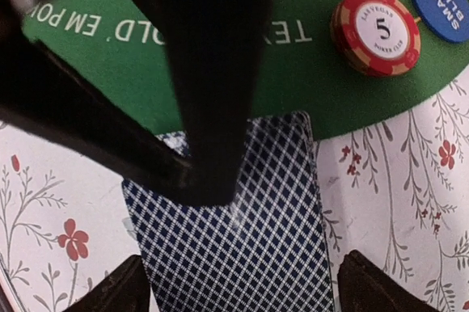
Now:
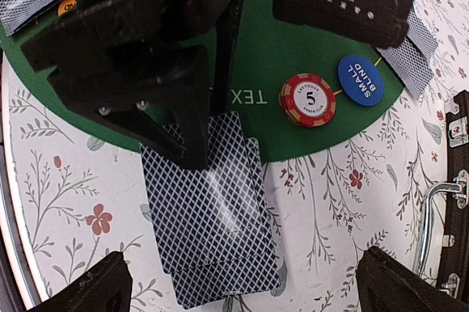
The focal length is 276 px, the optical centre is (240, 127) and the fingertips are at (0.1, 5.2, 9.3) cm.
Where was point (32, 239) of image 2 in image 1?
[6, 263]
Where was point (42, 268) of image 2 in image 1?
[23, 298]
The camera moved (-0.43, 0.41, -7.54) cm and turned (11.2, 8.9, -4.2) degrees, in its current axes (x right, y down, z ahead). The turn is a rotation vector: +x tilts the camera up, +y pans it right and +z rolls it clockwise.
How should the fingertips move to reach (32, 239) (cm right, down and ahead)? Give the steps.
In image 1: (6, 263)
Lens distortion: too large to triangulate
Depth by eye ≈ 13.8 cm
Right of the camera ≈ -14.0 cm
Down from the camera ≈ 7.5 cm
From the fingertips = (right, down, depth) − fingertips = (-14.0, 7.5, 13.8) − (0.1, 5.2, 9.3) = (-14.1, 2.3, 4.5) cm
If I closed now, would that point be between the fingertips? no
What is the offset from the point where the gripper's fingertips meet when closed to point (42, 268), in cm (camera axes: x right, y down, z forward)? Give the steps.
In image 1: (23, 298)
Lens distortion: too large to triangulate
Depth by eye ≈ 13.4 cm
Right of the camera ≈ -13.2 cm
Down from the camera ≈ 9.4 cm
From the fingertips = (right, down, depth) − fingertips = (-13.2, 9.4, 13.4) − (0.1, 5.2, 9.3) = (-13.3, 4.2, 4.1) cm
If I closed now, would that point be between the fingertips? no
